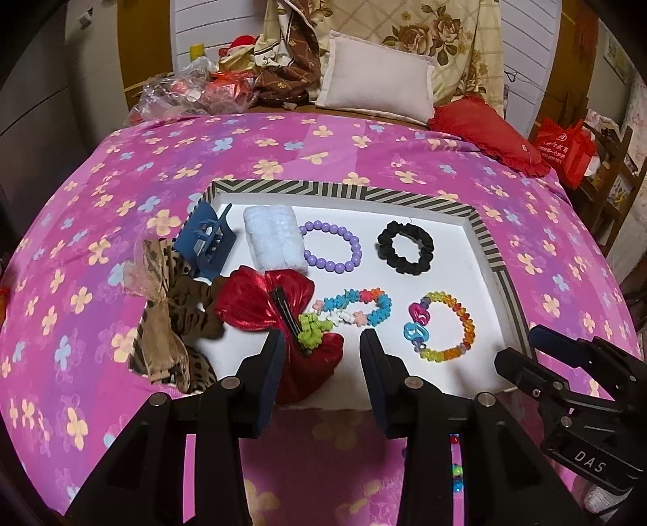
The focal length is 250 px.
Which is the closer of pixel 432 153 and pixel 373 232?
pixel 373 232

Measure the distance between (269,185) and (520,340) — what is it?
0.313 meters

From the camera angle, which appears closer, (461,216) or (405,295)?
(405,295)

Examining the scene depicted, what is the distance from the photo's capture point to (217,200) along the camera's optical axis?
0.274 m

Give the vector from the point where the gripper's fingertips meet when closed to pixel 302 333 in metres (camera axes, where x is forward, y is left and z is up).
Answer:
(0.038, 0.015, -0.008)

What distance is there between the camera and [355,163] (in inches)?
14.15

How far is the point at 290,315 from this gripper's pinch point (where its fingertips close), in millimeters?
53

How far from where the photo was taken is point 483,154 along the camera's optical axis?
51.7cm

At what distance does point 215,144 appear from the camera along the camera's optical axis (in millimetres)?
404

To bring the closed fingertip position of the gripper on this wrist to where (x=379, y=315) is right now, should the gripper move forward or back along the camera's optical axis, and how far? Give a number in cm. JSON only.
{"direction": "forward", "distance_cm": 7.5}

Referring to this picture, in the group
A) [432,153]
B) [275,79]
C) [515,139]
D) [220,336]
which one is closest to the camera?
[220,336]

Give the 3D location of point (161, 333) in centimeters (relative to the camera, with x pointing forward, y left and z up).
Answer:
(13.2, 10.4, -3.9)

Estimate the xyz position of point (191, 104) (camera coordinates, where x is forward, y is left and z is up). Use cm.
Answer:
(60.9, 44.4, 56.1)

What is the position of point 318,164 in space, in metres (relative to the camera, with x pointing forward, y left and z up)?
(0.346, 0.008, 0.160)

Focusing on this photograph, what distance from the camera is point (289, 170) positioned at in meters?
0.330

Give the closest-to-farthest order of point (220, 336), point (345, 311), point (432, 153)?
point (220, 336), point (345, 311), point (432, 153)

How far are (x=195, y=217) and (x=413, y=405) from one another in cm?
22.4

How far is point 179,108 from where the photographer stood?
0.559m

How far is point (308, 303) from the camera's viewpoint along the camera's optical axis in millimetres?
210

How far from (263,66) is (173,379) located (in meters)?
0.897

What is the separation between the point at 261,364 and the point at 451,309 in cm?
19.8

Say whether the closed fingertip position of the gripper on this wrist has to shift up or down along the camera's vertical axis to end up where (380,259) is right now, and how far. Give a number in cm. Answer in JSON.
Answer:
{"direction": "up", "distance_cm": 4.7}

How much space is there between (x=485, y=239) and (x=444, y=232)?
5.6 centimetres

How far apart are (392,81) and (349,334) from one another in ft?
2.752

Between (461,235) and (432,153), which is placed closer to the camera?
(461,235)

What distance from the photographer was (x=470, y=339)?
0.199 metres

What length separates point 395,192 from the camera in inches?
10.67
